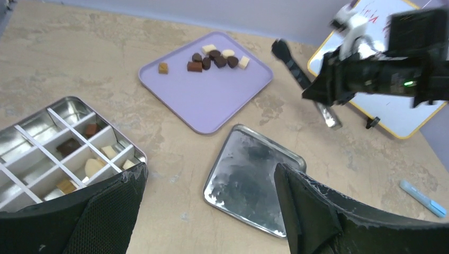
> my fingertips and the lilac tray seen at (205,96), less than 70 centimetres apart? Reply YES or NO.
YES
